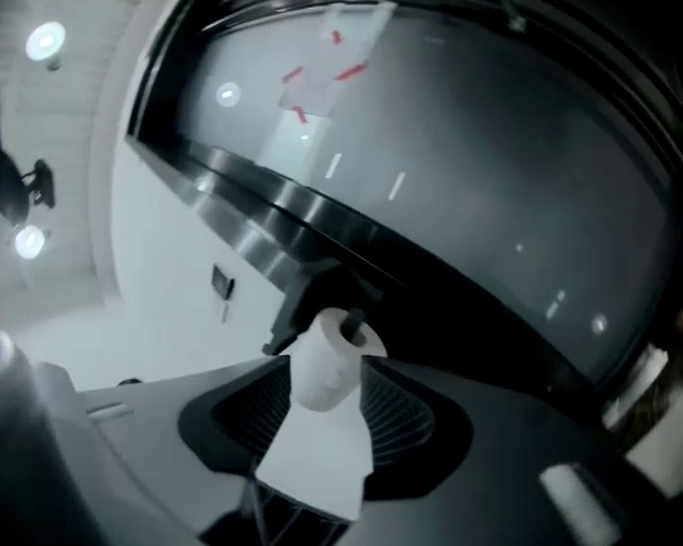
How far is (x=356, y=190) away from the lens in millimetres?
482

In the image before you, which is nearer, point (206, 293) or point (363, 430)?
point (363, 430)

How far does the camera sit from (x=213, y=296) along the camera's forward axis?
1.833 ft

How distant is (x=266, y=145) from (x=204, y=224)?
1.135ft

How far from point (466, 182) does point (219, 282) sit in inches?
27.80

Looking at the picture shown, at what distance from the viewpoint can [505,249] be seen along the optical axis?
0.366 metres

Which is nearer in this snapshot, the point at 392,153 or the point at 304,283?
the point at 304,283

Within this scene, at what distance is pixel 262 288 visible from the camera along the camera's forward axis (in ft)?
1.461

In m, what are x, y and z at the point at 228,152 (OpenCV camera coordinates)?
(-0.469, -0.506, 0.635)

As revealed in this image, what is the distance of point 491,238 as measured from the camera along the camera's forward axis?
14.78 inches

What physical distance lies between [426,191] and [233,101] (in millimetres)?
887

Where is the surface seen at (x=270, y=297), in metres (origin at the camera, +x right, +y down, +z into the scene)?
(-0.172, 0.061, 0.441)

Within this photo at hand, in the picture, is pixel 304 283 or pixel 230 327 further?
pixel 230 327

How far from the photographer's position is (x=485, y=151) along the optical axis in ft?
1.093

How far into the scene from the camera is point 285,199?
561 millimetres

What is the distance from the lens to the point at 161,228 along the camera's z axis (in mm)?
692

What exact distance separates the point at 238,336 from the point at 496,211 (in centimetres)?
78.2
